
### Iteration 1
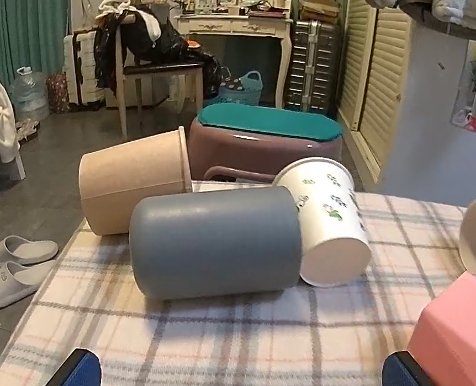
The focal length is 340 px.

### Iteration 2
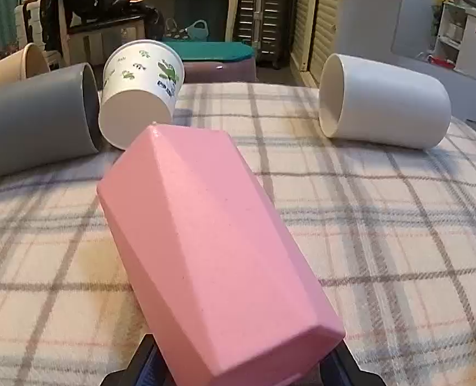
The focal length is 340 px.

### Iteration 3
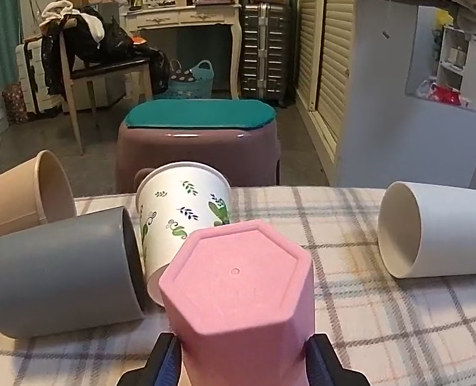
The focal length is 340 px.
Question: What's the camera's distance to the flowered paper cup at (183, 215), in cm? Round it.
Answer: about 20 cm

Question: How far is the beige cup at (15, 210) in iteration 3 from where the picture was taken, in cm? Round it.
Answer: about 21 cm

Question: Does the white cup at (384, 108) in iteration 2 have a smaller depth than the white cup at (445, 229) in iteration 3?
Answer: no

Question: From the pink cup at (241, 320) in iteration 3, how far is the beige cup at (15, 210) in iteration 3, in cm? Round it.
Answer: about 20 cm

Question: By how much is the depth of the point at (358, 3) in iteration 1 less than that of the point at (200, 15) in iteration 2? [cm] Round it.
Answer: 34 cm

